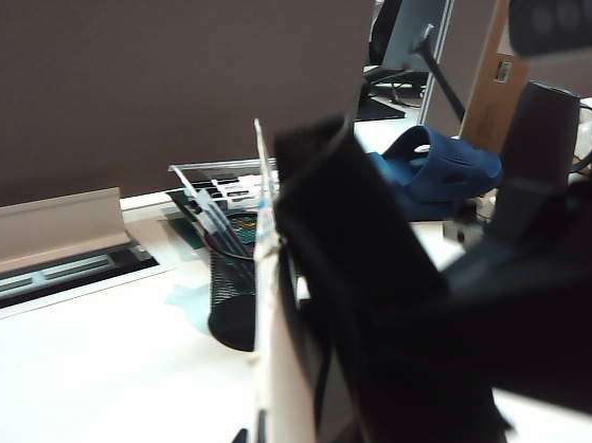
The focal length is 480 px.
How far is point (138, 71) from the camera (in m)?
0.55
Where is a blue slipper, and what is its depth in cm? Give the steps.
Pixel: (431, 179)
Edges: (415, 127), (460, 200)
Size in the image = √((460 − 415)² + (200 − 127)²) = 86 px
Actual size ≈ 12.5 cm
Depth = focal length × actual size ÷ size in the image = 480 × 12.5 ÷ 86 = 69.8 cm
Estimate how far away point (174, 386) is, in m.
0.39
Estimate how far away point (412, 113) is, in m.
1.24
